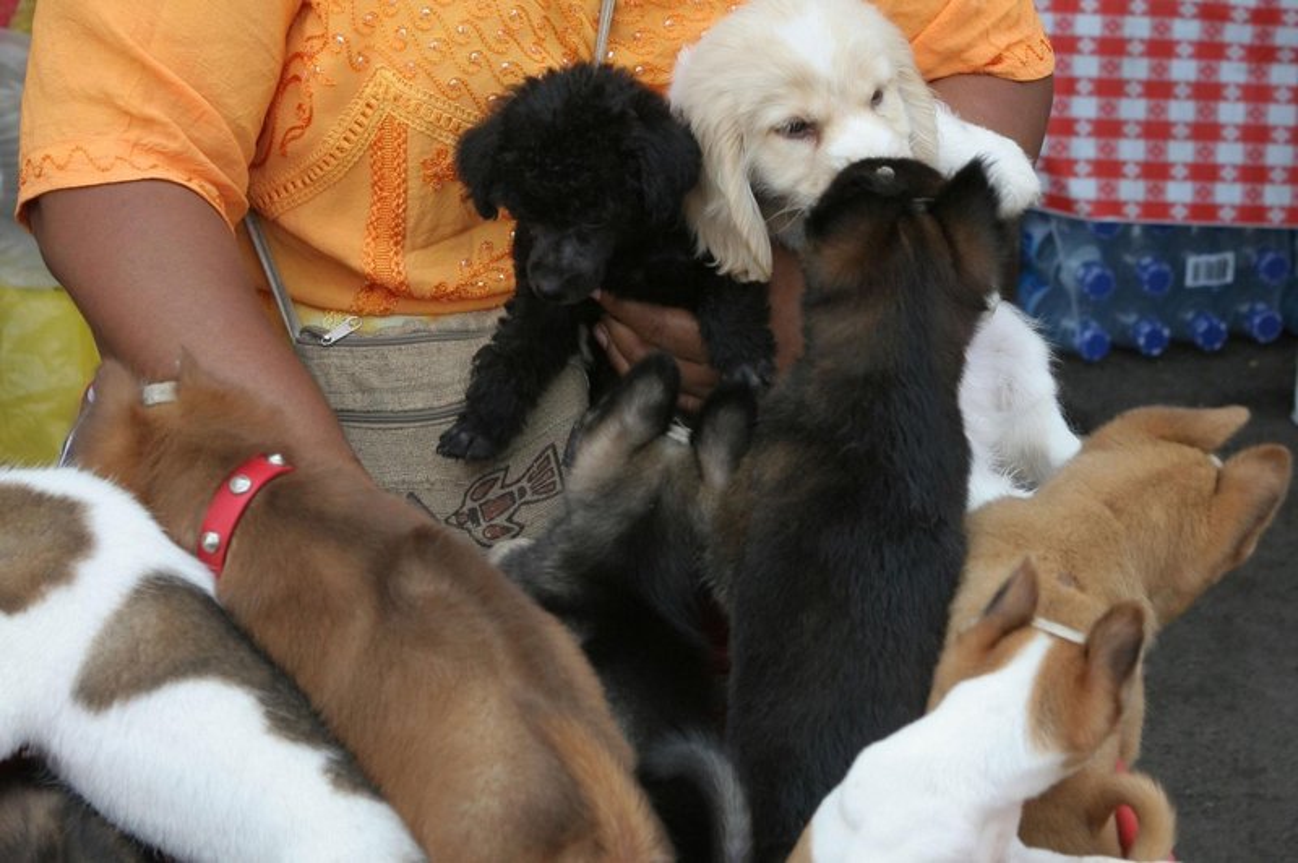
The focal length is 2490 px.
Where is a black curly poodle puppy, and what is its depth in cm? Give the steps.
Position in the image: (591, 239)
Opposite edges: (497, 453), (607, 67)
Apparent span = √((607 − 497)² + (453 − 67)²) = 401 px
True span ≈ 26.0 cm
Distance = focal length × true span / apparent span = 2490 × 26.0 / 401 = 161.4 cm
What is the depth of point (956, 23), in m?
1.761
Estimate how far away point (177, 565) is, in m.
1.256
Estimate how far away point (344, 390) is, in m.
1.641
